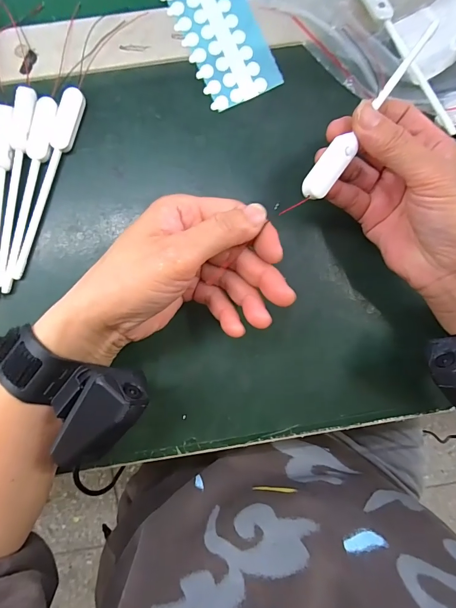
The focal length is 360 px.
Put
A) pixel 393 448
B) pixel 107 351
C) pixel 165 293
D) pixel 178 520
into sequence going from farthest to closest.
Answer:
pixel 393 448
pixel 178 520
pixel 107 351
pixel 165 293

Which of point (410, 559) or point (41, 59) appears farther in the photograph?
point (41, 59)

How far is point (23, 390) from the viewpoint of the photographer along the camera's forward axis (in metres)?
0.203

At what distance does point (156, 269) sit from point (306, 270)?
0.446ft

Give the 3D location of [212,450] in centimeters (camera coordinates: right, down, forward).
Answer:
(-1.2, 11.4, 27.9)

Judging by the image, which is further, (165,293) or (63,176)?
(63,176)

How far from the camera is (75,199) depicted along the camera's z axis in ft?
0.892

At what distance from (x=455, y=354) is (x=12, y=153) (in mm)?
329

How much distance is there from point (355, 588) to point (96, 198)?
0.313 meters

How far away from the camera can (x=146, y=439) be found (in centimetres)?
27.6

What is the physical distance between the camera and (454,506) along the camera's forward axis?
103.1 centimetres

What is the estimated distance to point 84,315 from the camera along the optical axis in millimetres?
195

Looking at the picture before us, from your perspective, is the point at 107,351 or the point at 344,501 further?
the point at 344,501

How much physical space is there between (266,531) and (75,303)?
0.195 m

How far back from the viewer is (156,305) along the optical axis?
0.201m

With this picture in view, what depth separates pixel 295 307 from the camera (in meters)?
0.280

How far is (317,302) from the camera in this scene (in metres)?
0.281

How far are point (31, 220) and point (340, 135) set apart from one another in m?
0.227

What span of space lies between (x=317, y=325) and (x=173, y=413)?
132mm

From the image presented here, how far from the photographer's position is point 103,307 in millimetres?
194

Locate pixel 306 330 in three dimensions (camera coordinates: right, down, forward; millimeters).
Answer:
(61, 21, 279)

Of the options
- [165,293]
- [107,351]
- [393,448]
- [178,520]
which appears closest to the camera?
[165,293]

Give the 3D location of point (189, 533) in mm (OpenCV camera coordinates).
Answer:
(-28, 164, 255)
